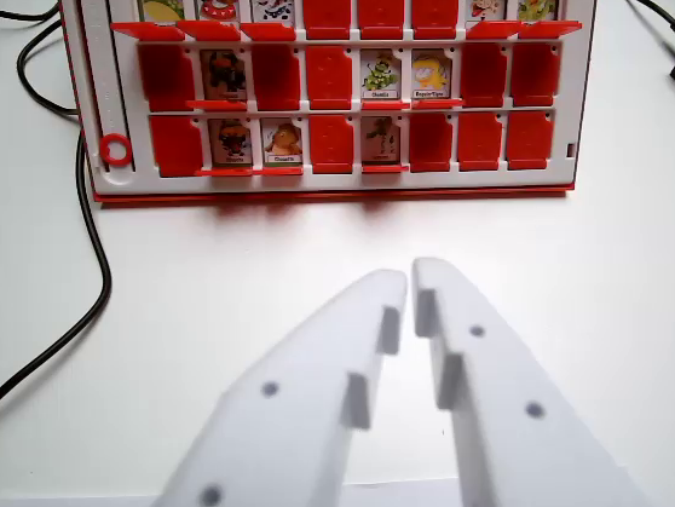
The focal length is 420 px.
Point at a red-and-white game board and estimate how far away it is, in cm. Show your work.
Pixel: (332, 75)
Opposite edges: (75, 77), (586, 77)
Size in the image = 586 - 75 = 511 px
Physical size: about 30.6 cm
Depth = focal length * physical size / size in the image = 420 * 30.6 / 511 = 25.2 cm
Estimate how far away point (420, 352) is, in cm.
23.0
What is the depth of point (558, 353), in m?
0.23
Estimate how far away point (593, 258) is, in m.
0.26
